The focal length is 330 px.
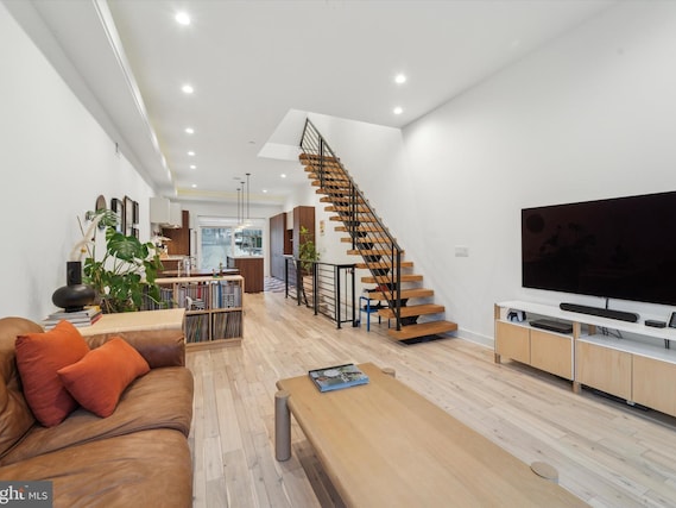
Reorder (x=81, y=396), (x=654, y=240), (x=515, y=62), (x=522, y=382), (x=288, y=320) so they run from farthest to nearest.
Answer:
(x=288, y=320), (x=515, y=62), (x=522, y=382), (x=654, y=240), (x=81, y=396)

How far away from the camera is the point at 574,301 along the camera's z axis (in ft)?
9.73

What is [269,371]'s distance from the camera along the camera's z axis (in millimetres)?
3287

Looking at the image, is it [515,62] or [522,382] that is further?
[515,62]

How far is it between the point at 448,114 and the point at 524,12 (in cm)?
168

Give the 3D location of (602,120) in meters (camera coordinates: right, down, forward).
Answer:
(2.29, -1.15, 2.75)

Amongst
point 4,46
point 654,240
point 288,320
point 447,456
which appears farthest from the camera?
point 288,320

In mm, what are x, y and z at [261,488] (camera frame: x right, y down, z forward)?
(-391, 1218, 1727)

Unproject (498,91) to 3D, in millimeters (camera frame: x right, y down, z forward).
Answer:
(1837, -1855, 3680)

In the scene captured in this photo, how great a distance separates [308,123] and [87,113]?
4.68 meters

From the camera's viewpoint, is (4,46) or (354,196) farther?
(354,196)

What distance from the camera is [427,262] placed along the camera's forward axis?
190 inches

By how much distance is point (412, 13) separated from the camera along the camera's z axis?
8.85 feet

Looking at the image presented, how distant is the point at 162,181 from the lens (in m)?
7.89

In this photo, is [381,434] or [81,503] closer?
[81,503]

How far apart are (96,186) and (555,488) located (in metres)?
4.45

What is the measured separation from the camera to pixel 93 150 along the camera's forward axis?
11.5 feet

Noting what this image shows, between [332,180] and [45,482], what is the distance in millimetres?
5922

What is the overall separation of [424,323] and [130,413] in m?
3.63

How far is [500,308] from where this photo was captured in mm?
3478

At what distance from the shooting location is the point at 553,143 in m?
3.15

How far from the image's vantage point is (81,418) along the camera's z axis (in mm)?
1515

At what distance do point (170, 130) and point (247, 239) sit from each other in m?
7.59
